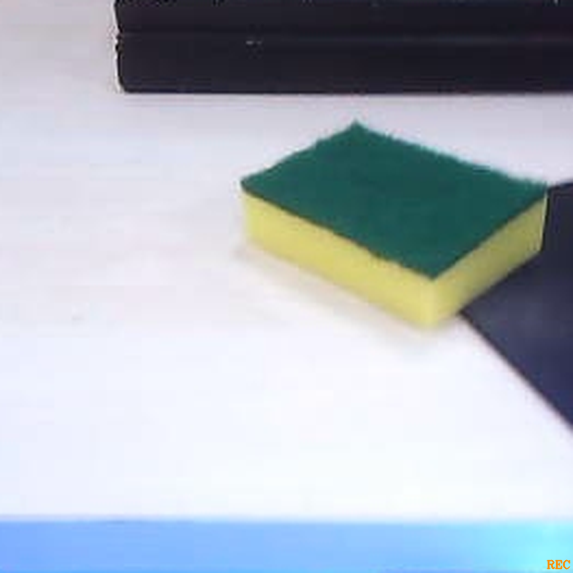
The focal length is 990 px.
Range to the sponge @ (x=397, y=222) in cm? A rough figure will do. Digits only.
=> 37
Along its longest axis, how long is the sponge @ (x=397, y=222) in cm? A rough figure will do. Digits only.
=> 11
